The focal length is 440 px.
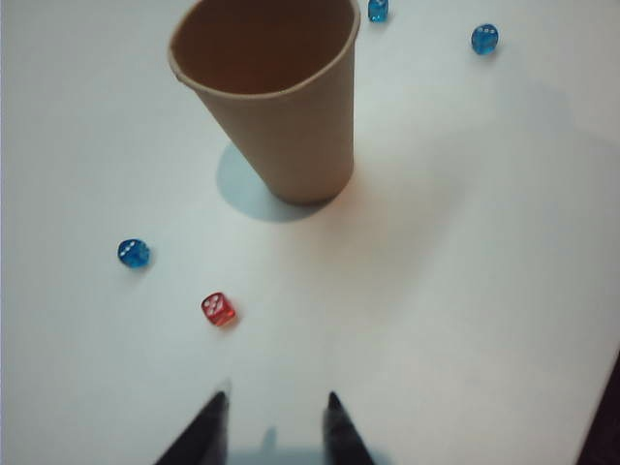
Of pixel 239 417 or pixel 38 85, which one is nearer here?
pixel 239 417

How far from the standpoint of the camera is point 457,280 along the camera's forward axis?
0.207m

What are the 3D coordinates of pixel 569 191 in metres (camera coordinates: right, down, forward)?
(0.123, -0.021, 0.218)

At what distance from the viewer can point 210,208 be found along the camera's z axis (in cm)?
25.2

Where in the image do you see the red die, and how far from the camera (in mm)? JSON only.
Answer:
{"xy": [217, 310], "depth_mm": 210}

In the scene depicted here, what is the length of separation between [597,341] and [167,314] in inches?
7.83

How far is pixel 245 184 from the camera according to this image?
0.255 metres

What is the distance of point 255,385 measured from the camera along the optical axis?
202 mm

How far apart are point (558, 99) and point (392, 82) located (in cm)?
9.2

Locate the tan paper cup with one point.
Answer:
[276,91]

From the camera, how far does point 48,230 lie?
26.5 centimetres

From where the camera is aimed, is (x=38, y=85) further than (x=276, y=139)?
Yes

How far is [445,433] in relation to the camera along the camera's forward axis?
180 mm

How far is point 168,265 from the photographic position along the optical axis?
0.785ft

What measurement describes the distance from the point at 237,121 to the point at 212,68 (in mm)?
42

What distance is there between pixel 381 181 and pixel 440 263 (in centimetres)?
5.6

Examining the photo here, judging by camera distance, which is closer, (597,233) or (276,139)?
(276,139)

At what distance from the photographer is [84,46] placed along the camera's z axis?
1.122ft

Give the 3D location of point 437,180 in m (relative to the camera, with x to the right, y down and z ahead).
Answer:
(0.063, -0.028, 0.234)
